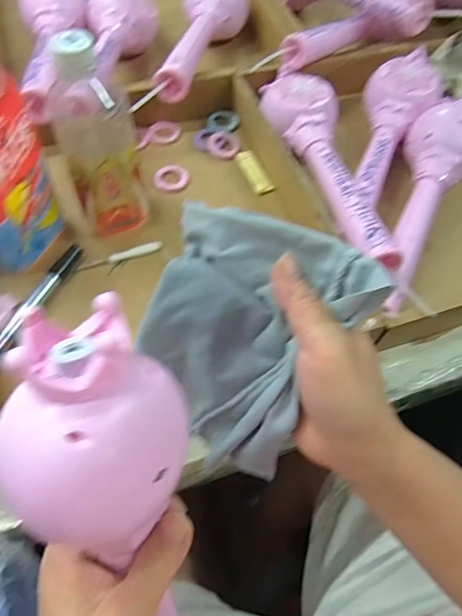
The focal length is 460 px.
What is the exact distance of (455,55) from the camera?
608 mm

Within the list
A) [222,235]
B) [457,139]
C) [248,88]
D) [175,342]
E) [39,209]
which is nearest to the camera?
[222,235]

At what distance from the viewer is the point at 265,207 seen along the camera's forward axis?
20.54 inches

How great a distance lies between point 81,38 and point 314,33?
1.024 feet

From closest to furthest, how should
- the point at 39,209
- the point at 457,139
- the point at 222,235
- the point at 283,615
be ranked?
the point at 222,235
the point at 39,209
the point at 457,139
the point at 283,615

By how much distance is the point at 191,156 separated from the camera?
54.3cm

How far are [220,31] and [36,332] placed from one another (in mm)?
571

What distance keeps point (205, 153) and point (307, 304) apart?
1.194 feet

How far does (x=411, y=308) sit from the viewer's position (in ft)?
1.304

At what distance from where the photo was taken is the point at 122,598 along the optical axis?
0.221 m

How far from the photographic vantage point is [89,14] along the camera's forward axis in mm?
594

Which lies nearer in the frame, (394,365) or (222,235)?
(222,235)

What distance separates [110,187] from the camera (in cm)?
43.7

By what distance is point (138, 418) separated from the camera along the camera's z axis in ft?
0.647

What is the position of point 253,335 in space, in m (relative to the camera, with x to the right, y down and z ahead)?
(0.013, 0.017, 0.280)

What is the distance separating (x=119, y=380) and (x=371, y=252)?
0.282m

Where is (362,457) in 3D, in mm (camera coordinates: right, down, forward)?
(71, 81, 249)

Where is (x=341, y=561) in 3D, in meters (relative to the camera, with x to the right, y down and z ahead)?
(0.122, 0.279, 0.505)

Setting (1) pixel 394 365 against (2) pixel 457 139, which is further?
(2) pixel 457 139

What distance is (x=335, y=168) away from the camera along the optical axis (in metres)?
0.465

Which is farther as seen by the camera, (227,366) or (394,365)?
(394,365)

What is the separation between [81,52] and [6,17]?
0.431 m

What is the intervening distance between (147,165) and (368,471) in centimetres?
41.5
